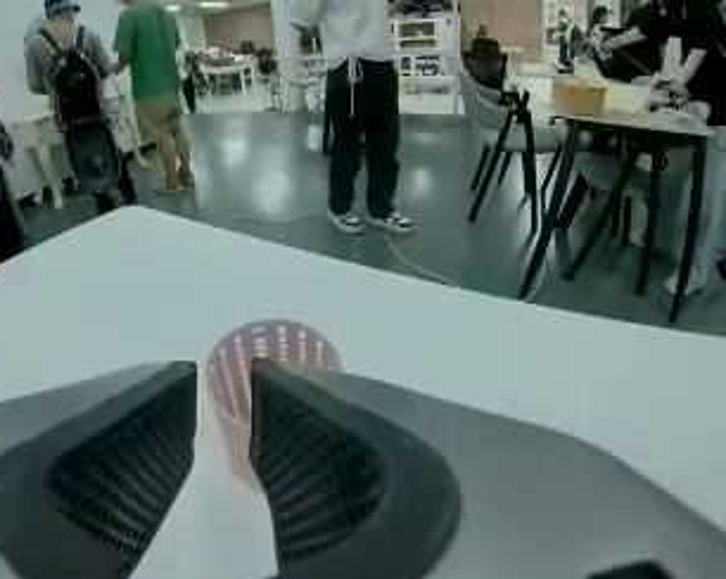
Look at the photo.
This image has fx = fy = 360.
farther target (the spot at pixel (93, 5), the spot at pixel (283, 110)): the spot at pixel (283, 110)
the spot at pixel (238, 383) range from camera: 0.24 meters
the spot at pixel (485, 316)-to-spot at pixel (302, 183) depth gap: 2.04 meters
